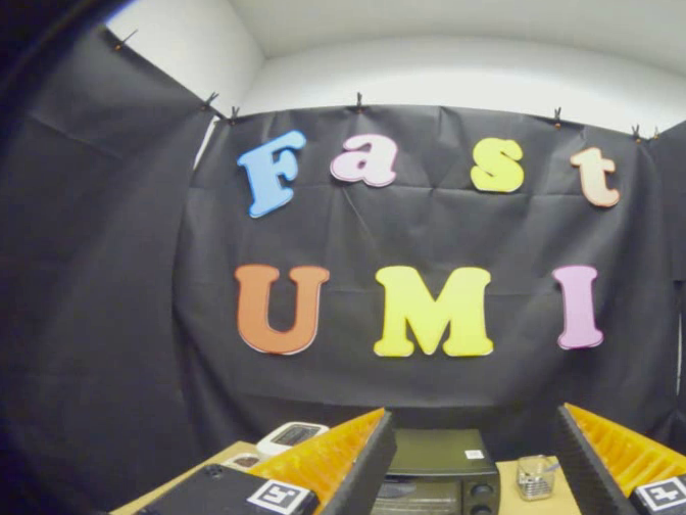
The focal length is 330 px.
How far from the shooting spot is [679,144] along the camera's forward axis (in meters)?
0.73

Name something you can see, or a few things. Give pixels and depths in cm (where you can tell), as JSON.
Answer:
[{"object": "small black toaster oven", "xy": [437, 483], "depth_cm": 39.5}, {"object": "small clear container", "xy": [537, 474]}]

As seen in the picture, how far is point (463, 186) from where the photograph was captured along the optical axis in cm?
109.5

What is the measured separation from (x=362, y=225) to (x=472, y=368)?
62.7 centimetres

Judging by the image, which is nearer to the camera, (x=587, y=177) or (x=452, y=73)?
(x=587, y=177)

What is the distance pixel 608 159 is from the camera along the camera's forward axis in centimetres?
97.2

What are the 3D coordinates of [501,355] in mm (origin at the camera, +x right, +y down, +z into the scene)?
(442, 323, 840)

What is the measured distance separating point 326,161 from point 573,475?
1295mm

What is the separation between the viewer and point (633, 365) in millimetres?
699

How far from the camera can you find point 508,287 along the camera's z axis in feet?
3.02

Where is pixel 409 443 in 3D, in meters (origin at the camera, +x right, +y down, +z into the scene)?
(0.102, 0.423, 0.565)

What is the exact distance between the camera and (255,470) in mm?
90

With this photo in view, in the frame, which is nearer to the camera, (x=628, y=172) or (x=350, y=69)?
(x=628, y=172)

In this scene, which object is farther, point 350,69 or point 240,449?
point 350,69

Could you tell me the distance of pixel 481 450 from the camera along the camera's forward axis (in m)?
0.49

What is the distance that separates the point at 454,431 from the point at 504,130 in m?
1.24

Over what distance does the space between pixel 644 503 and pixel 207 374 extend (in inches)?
46.94

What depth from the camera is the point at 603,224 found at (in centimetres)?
89.0
